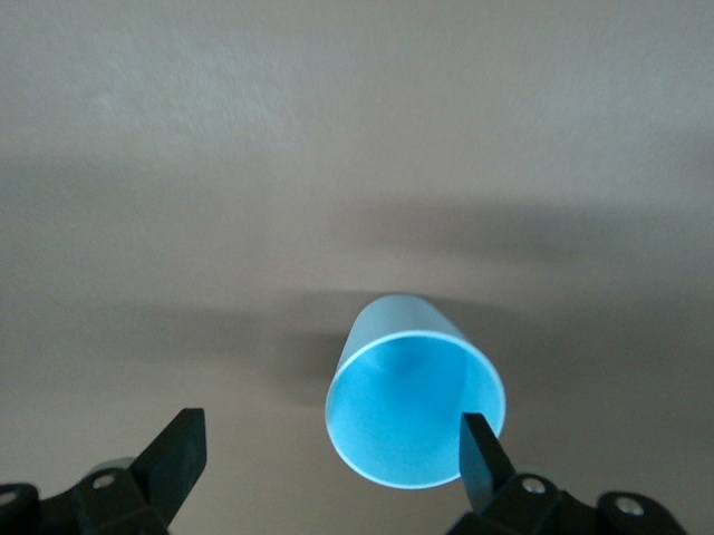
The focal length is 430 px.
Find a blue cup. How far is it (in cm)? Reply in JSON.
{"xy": [409, 373], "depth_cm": 27.1}
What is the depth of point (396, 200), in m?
0.246
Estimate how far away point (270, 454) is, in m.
0.291
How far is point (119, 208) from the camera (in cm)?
24.7
